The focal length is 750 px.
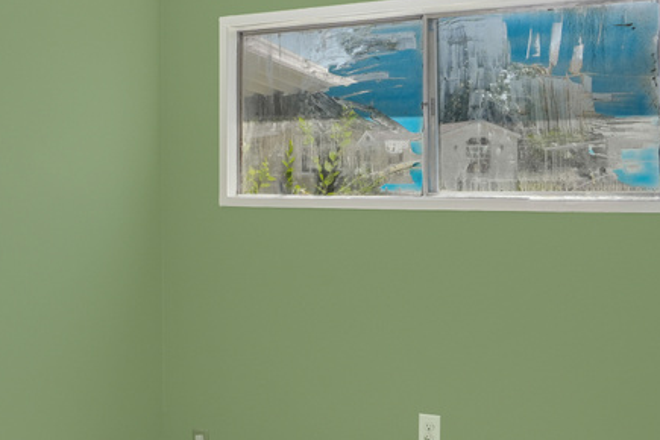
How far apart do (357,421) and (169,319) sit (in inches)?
37.5

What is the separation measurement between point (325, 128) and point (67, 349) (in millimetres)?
1379

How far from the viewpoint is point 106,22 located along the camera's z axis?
2992 mm

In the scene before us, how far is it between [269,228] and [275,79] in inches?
26.3

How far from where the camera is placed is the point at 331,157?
3208 mm

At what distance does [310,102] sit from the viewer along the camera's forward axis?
3.25 meters

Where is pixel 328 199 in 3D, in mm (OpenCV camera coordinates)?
(-11, -86, 3075)

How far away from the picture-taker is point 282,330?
3.15 meters

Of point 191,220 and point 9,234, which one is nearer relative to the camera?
point 9,234

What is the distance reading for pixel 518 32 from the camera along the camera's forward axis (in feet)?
9.41

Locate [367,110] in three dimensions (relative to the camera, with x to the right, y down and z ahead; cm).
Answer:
(15, -46, 314)

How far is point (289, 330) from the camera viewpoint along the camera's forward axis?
3.14 m

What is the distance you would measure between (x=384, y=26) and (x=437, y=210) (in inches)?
31.5

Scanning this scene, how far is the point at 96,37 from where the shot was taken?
293 centimetres

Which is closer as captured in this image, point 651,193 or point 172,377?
point 651,193

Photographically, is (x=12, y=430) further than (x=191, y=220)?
No

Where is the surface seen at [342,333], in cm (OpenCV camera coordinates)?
(4, 45, 305)

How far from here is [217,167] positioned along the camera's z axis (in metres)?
3.25

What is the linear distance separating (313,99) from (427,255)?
0.86 metres

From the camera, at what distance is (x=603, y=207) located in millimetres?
2689

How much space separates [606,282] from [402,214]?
2.52 ft
